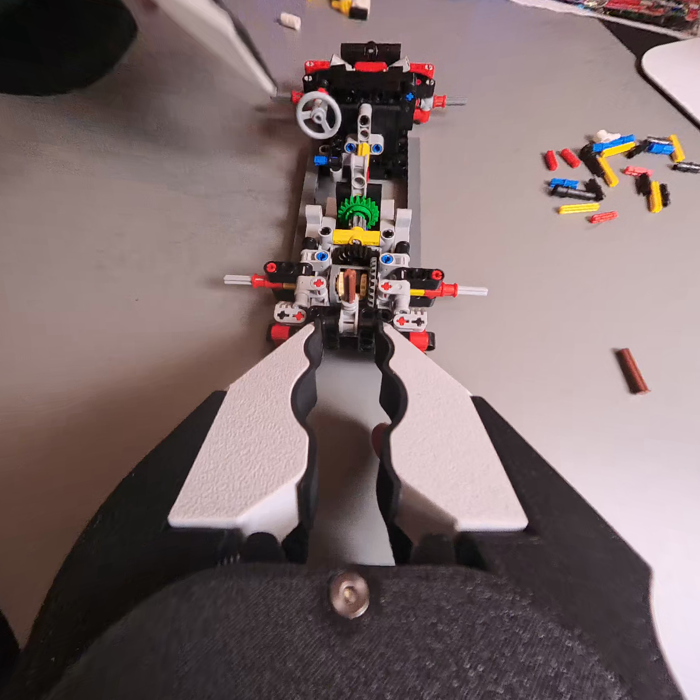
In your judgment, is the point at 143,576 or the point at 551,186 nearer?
the point at 143,576

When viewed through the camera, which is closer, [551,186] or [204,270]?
[204,270]

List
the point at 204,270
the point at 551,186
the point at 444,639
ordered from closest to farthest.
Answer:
the point at 444,639
the point at 204,270
the point at 551,186

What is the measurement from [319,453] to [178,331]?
103 mm

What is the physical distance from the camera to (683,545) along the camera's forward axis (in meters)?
0.139

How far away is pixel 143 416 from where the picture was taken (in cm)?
16.6

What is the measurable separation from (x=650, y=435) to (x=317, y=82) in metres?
0.250

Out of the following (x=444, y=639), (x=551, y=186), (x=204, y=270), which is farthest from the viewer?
(x=551, y=186)

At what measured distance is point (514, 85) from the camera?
0.266 m

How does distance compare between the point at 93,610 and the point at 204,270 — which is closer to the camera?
the point at 93,610

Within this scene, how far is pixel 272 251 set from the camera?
0.206m

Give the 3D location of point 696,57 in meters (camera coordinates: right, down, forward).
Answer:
(0.270, -0.228, 0.269)

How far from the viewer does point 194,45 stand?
0.296m

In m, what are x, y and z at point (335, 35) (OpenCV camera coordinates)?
(-0.013, -0.271, 0.298)

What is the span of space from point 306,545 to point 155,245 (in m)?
0.192

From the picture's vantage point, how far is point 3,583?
13.8 centimetres

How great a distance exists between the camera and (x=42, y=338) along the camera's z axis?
7.28 inches

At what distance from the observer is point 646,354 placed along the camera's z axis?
0.174 m

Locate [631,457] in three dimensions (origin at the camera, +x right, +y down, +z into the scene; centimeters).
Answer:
(12.9, 5.0, 15.3)

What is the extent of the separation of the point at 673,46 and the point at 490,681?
1.438 feet

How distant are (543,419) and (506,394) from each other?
0.020 m

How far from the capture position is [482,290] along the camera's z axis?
0.584ft

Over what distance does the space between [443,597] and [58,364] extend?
0.214 metres
